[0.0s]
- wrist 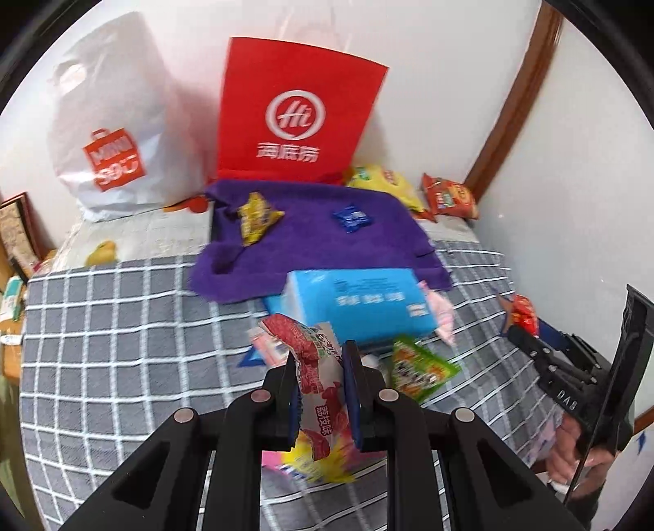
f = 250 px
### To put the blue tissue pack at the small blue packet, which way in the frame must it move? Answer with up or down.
up

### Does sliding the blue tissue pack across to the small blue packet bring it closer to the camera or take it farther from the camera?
farther

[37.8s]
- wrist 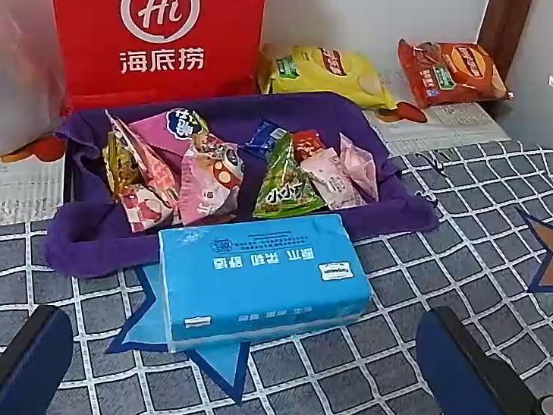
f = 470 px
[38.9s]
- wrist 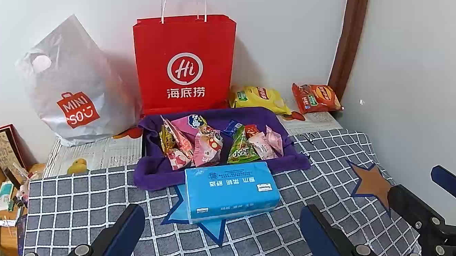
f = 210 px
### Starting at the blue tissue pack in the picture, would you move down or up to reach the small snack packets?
up

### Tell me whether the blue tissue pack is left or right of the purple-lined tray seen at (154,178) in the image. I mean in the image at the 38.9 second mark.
right

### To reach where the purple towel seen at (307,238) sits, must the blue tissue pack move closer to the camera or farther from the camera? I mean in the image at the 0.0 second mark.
farther

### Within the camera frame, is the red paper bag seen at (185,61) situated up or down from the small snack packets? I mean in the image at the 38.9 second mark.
up

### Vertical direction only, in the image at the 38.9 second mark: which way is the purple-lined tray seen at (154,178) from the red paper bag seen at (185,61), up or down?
down

